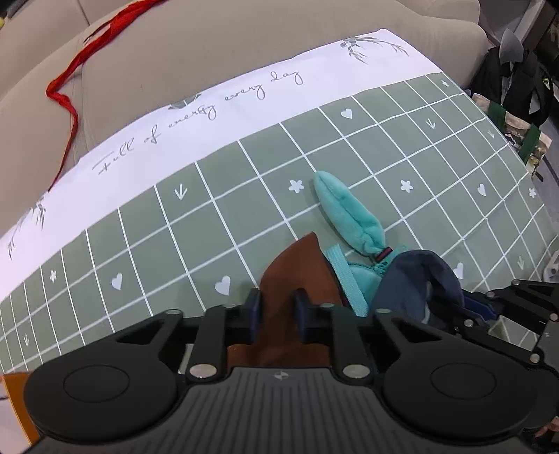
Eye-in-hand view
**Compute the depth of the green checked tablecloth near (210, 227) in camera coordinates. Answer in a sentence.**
The camera is separated from the green checked tablecloth near (210, 227) by 8.5 inches.

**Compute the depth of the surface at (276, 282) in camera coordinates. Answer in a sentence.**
The camera is separated from the surface at (276, 282) by 5.5 inches.

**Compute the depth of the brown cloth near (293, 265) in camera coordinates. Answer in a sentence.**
The camera is separated from the brown cloth near (293, 265) by 5.7 inches.

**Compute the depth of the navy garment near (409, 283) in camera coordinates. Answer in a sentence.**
The camera is separated from the navy garment near (409, 283) by 6.1 inches.

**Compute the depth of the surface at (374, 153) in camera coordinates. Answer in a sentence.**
The camera is separated from the surface at (374, 153) by 9.2 inches.

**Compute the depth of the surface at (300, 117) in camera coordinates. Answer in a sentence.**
The camera is separated from the surface at (300, 117) by 9.7 inches.

